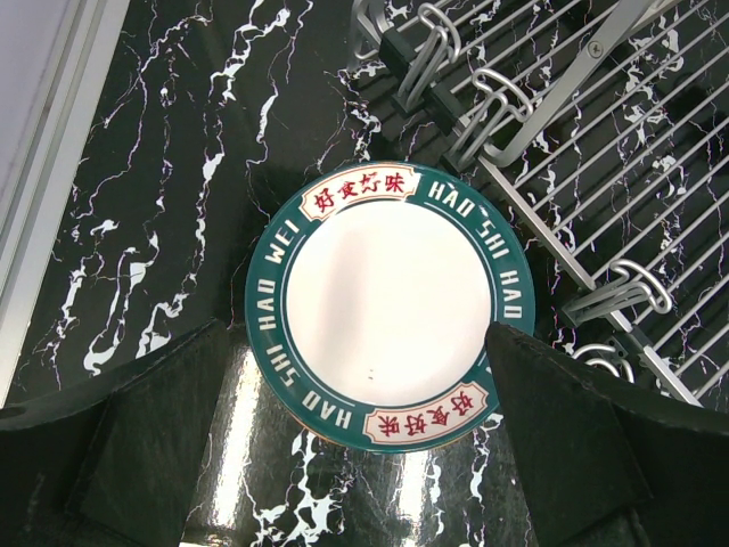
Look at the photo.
Side of the green plate located at (383, 272) with respect to the end effector: left or right?
A) right
B) left
-> A
How far ahead of your fingertips is the green plate located at (383, 272), counting only the way the gripper faces?
A) 13.0 cm
B) 8.0 cm
-> A
